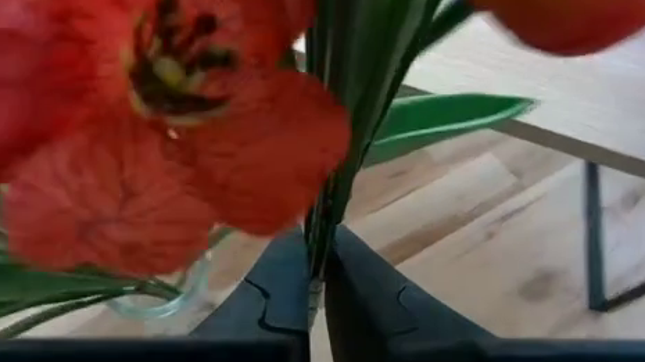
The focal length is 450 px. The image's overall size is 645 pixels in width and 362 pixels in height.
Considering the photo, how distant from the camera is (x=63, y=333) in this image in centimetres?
28.0

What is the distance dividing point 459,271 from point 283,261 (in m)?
0.287

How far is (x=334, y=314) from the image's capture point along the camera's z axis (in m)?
0.086

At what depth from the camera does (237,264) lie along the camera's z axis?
0.322 m

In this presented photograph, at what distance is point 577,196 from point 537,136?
7.72 inches

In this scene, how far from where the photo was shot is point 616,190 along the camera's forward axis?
0.405 metres

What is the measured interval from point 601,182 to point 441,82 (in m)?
0.250

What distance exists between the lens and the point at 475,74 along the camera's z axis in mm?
244

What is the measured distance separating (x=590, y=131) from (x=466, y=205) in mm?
151

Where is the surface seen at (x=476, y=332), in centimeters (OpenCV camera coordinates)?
(2.1, 2.1, 6.4)

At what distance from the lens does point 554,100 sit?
24.1 centimetres

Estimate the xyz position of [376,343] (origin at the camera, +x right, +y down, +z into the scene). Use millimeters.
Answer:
(7, 22, 63)

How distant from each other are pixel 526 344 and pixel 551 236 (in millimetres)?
371

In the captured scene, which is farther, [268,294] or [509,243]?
[509,243]

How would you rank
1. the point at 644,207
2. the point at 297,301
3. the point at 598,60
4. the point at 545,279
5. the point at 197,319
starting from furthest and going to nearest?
the point at 644,207 > the point at 545,279 > the point at 197,319 > the point at 598,60 > the point at 297,301

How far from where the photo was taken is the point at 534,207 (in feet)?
1.260

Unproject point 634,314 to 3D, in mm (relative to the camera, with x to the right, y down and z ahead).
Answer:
(222, 95, 345)

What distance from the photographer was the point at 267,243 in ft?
1.099

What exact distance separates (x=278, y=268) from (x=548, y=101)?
209 mm

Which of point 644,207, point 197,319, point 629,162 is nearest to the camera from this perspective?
point 629,162

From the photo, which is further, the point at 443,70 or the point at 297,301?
the point at 443,70

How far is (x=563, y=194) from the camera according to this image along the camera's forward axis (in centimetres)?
39.5

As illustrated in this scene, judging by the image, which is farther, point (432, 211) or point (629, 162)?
point (432, 211)
